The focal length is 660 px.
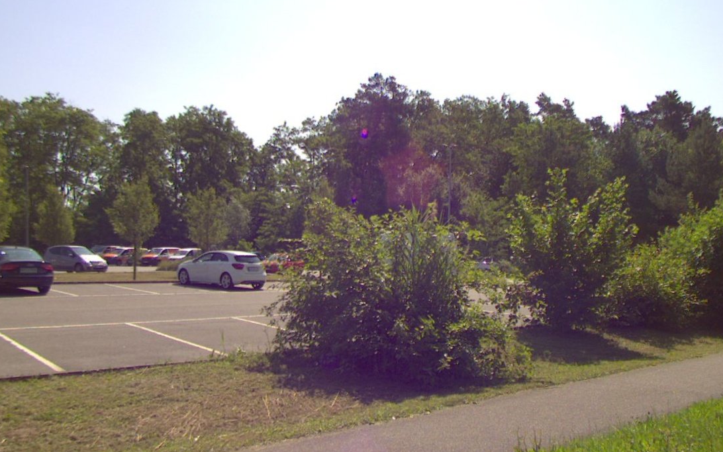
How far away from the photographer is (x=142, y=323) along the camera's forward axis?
13.9 meters

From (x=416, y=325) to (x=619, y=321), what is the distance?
8.45 m

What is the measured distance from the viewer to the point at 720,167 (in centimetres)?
5098

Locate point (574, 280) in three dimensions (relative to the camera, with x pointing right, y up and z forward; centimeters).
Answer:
(469, -116, 1462)

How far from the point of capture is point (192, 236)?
125ft

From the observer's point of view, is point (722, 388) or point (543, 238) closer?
point (722, 388)

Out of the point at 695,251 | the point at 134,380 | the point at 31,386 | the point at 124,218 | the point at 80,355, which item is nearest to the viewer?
the point at 31,386

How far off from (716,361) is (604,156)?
50744 millimetres

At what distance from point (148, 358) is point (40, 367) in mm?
1588

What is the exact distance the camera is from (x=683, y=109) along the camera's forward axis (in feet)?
224

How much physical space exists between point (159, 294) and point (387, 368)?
13.2 m

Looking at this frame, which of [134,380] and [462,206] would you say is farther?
[462,206]

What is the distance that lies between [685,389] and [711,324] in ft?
37.6

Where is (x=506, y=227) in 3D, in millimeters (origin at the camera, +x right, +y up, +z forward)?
(3413, -61, 15697)

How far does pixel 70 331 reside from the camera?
12463mm

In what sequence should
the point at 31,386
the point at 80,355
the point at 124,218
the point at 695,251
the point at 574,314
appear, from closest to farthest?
the point at 31,386 < the point at 80,355 < the point at 574,314 < the point at 695,251 < the point at 124,218

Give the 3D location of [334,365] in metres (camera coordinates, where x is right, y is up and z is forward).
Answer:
(-0.42, -2.06, 9.98)

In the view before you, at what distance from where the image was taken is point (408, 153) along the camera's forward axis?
7076 cm

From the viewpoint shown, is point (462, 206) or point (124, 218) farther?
point (462, 206)

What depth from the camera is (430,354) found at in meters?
9.88

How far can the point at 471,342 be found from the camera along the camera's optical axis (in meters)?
10.2

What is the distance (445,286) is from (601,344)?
506 centimetres

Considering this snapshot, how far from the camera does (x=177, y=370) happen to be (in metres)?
9.05
